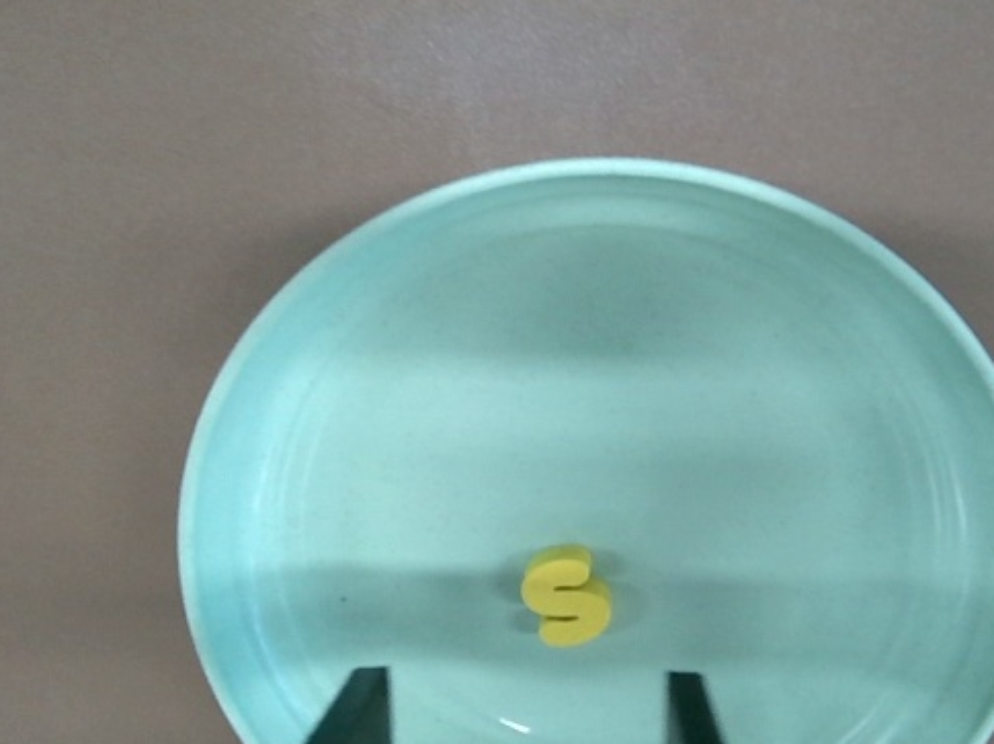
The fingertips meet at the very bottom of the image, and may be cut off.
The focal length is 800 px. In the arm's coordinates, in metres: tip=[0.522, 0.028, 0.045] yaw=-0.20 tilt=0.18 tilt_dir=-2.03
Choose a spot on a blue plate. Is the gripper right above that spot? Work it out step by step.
Blue plate: at (658, 365)
Where the gripper would land: (548, 613)
Gap right in the picture: about 0.027 m
Gap up in the picture: about 0.064 m
Picture right, in the arm's axes = (cos(yaw), sin(yaw)) = (cos(-0.20), sin(-0.20)) = (0.980, -0.199)
Picture up, in the arm's axes = (-sin(yaw), cos(yaw)) = (0.199, 0.980)
Move = gap right * picture right + gap up * picture up = 0.027 * (0.980, -0.199) + 0.064 * (0.199, 0.980) = (0.039, 0.057) m
New position = tip + move = (0.522, 0.028) + (0.039, 0.057) = (0.561, 0.085) m
Distance to move = sqrt(0.039^2 + 0.057^2) = 0.069 m
Lined up (within 0.02 m)? 0.069 >= 0.02, so no
